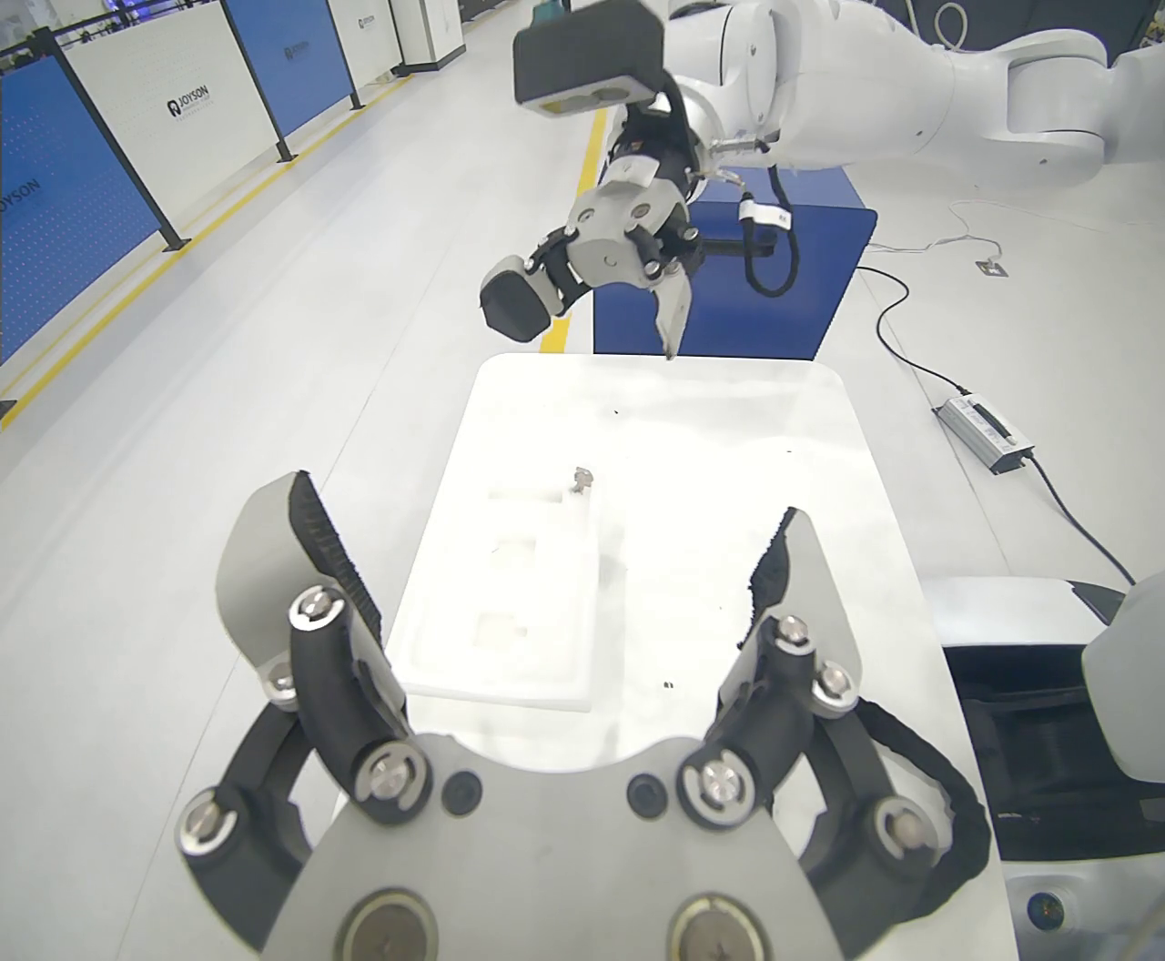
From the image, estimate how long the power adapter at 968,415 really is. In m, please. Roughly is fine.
about 0.28 meters
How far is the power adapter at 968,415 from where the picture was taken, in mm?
about 1304 millimeters
